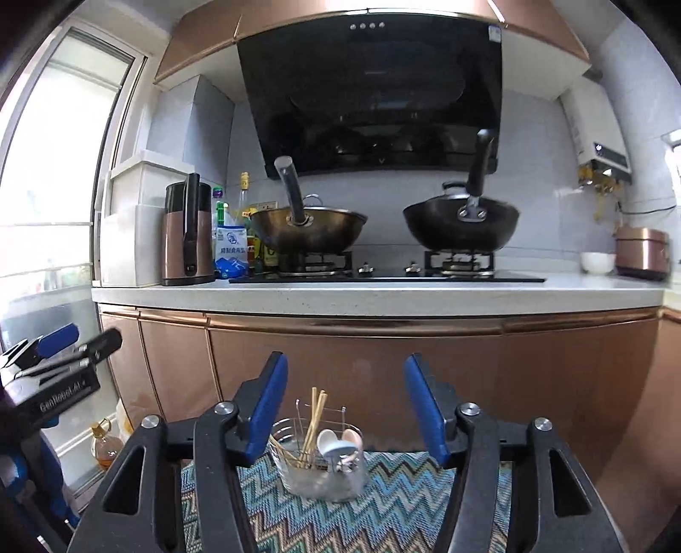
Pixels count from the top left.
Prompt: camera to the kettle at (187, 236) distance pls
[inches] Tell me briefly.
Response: About 20.0 in from the camera.

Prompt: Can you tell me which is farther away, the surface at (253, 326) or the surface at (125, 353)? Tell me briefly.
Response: That would be the surface at (125, 353).

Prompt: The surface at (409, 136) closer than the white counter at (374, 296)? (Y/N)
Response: N

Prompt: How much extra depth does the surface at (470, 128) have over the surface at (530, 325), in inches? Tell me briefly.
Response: Something like 13.1 in.

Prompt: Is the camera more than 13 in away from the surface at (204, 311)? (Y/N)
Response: Y

